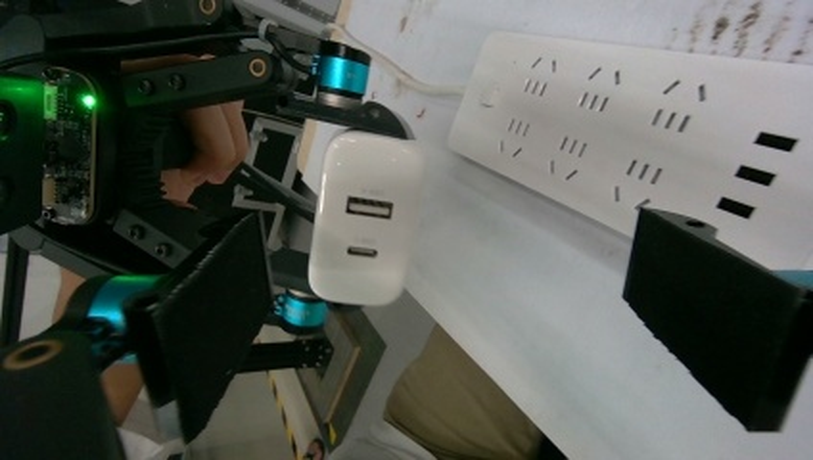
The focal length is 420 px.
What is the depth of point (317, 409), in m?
1.854
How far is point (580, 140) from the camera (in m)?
0.225
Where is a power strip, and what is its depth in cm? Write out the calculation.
Pixel: (626, 129)
Endpoints: (627, 234), (647, 49)
Apparent span = sqrt((647 - 627)**2 + (234 - 49)**2) = 186 px
Real span ~ 9.1 cm
Depth = focal length * real span / apparent span = 420 * 9.1 / 186 = 20.5 cm
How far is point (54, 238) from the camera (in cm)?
13.7
